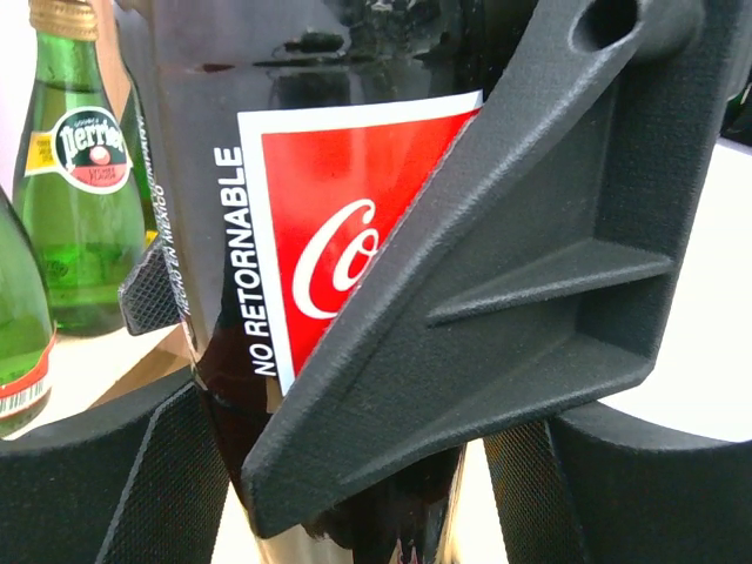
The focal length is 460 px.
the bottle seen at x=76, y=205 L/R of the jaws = left
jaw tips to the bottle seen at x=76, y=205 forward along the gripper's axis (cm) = 11.2
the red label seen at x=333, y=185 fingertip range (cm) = 9.0
